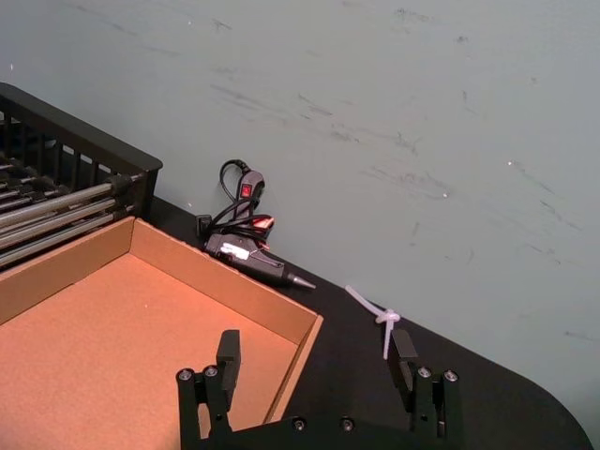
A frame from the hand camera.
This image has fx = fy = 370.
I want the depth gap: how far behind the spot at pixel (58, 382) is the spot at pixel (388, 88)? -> 11.4 cm.
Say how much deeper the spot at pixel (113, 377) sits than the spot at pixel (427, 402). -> 10.0 cm.
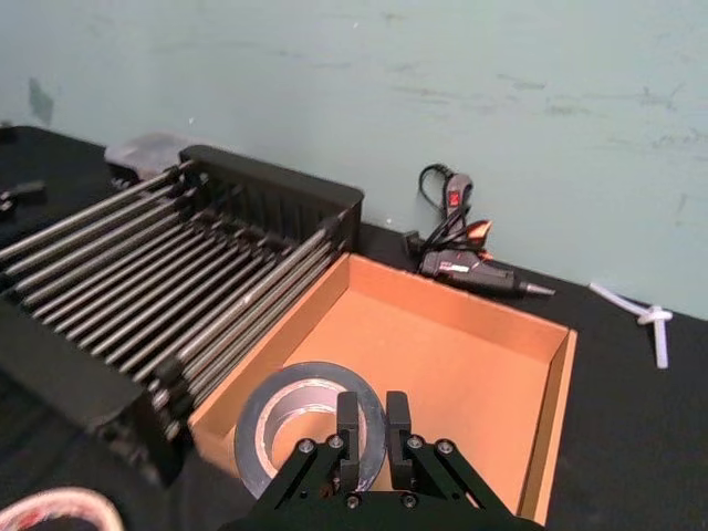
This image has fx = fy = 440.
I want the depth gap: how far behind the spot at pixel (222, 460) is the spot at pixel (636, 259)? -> 12.7 cm.
